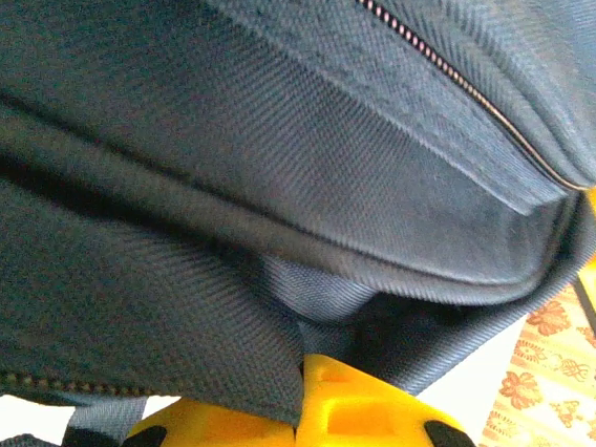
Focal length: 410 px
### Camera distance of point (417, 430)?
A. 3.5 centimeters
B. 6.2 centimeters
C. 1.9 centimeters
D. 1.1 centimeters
B

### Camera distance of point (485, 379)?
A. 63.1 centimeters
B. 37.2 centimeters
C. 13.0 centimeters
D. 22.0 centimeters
A

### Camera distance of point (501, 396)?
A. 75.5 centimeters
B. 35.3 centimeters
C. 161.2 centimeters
A

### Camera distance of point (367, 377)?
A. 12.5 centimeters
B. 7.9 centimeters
B

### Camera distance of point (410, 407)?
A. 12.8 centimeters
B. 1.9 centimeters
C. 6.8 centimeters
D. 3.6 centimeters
C

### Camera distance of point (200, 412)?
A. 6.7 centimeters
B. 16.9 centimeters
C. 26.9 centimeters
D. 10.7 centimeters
A

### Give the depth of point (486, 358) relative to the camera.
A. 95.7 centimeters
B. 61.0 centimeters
B

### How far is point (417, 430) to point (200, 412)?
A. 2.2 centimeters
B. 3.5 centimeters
B

